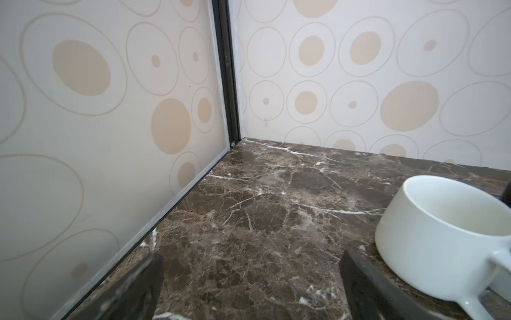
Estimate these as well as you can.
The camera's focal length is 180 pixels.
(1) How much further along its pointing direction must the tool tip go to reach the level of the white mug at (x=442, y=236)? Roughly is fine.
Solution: Around 2in forward.
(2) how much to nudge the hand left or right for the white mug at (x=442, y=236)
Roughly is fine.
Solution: Approximately 7in right.
